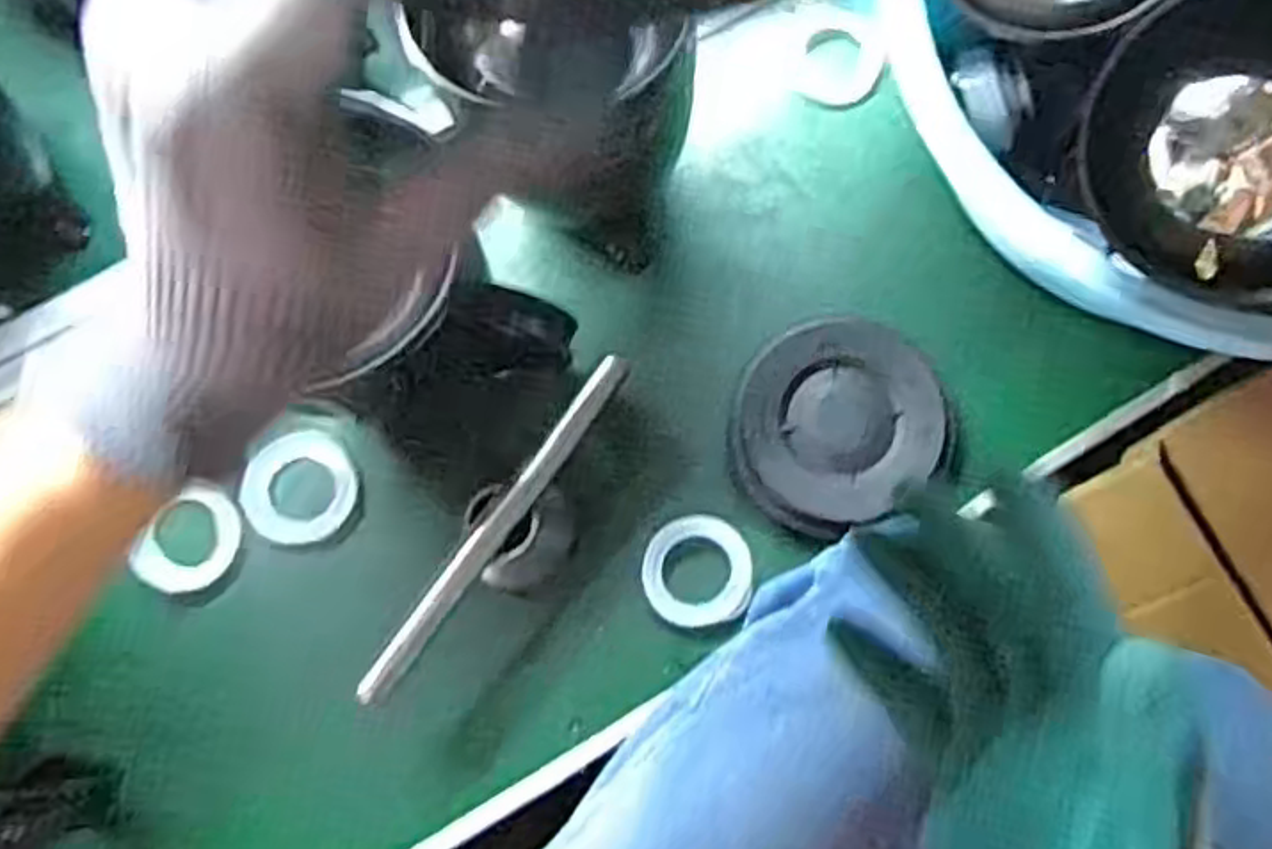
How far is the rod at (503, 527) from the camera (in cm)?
52.2
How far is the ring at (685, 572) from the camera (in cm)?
57.2
